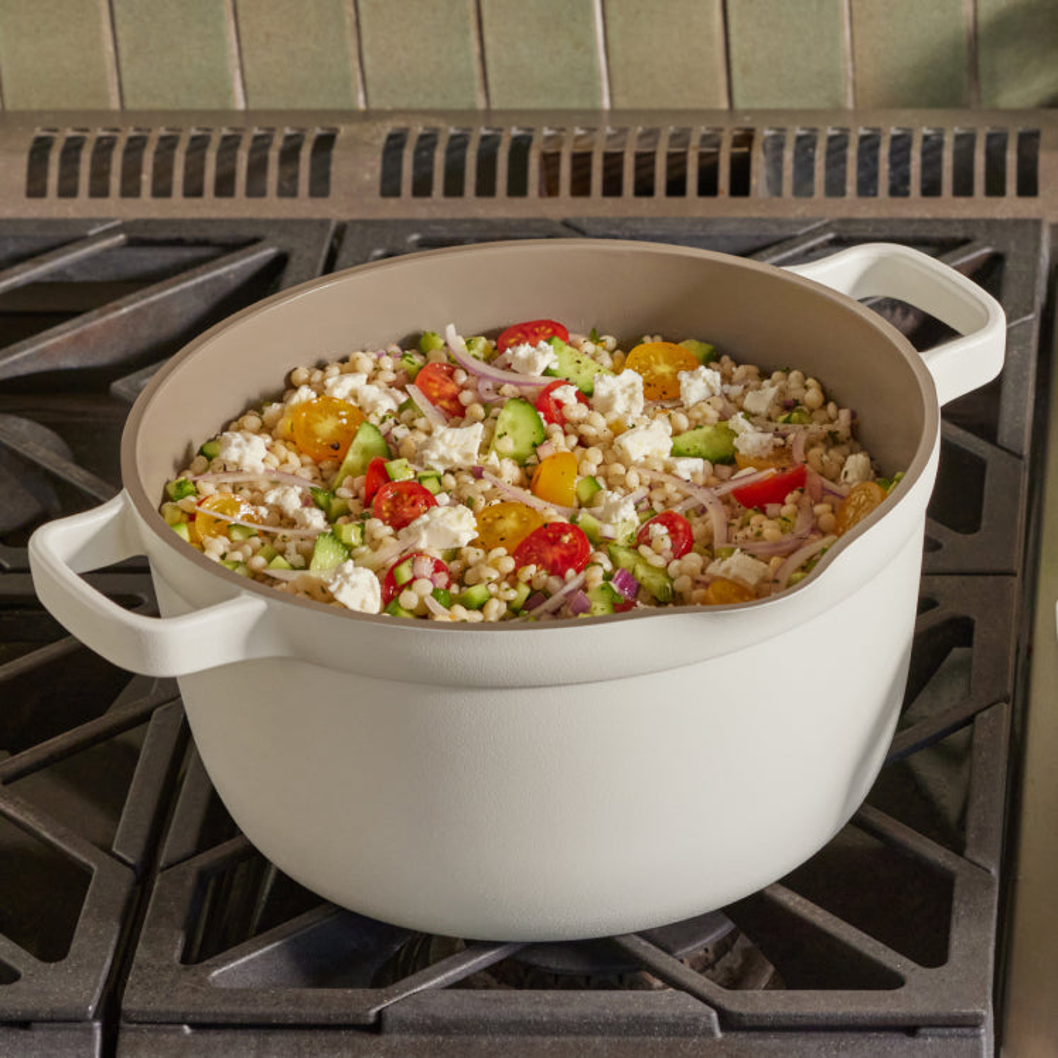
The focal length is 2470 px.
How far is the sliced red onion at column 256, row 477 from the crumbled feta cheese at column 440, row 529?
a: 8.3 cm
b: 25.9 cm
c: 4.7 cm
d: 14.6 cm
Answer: a
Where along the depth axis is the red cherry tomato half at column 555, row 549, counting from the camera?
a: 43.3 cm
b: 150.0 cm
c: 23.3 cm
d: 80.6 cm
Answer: d
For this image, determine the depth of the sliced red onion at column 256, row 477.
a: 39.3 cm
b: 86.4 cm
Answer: b
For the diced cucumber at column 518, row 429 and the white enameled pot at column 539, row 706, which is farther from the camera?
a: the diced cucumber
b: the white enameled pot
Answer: a
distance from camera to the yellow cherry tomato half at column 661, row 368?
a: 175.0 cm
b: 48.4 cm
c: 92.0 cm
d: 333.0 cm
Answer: c
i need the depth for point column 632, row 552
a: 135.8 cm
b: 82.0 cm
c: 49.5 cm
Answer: b
